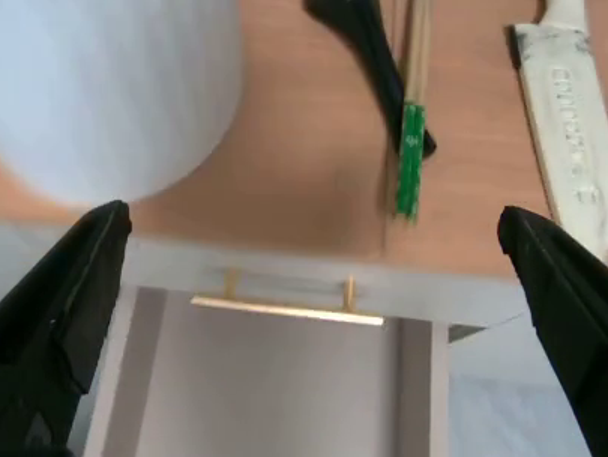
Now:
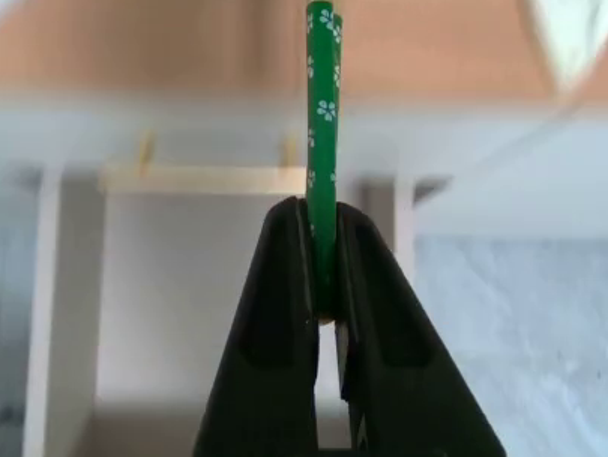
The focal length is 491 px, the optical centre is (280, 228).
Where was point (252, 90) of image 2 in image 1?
[338, 250]
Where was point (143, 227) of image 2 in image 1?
[195, 335]
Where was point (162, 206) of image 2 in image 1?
[215, 317]
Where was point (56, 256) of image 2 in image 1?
[125, 354]
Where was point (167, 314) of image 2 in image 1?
[205, 421]
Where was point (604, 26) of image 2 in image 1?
out of view
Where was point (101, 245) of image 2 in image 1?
[156, 347]
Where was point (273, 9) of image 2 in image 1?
[358, 192]
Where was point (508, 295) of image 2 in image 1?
[534, 442]
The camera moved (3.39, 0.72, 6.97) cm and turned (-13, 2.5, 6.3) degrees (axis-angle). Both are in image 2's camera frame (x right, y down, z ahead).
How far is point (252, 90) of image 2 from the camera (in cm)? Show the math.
In image 1: (338, 250)
Lens distortion: small
Without the rotation = (338, 250) rotated by (13, -2.5, -6.3) degrees = (313, 132)
Shift in x = 313 - 252 = 61 px
Pixels from centre = 313 - 280 = 33 px
Depth = (focal length * move right - pixels from centre * move ahead) / shift = (491 * 3.39 - 33 * 6.97) / 61 = (1664.49 - 230.01) / 61 = 1434.48 / 61 = 23.5 cm
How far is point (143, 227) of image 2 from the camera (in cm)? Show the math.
In image 1: (195, 335)
Lens distortion: small
Without the rotation = (195, 335) rotated by (13, -2.5, -6.3) degrees = (181, 232)
Shift in x = 181 - 143 = 38 px
Pixels from centre = 181 - 280 = -99 px
Depth = (focal length * move right - pixels from centre * move ahead) / shift = (491 * 3.39 - (-99) * 6.97) / 38 = (1664.49 - (-690.03)) / 38 = 2354.52 / 38 = 62.0 cm
